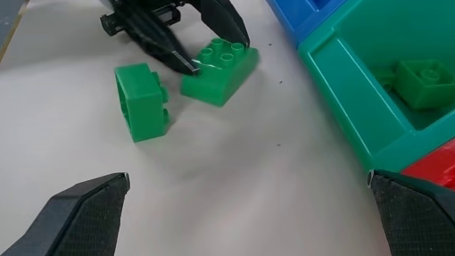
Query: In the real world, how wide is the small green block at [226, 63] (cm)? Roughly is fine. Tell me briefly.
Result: That'd be about 4cm.
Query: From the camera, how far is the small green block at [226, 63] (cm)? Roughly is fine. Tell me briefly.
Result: I'd estimate 24cm.
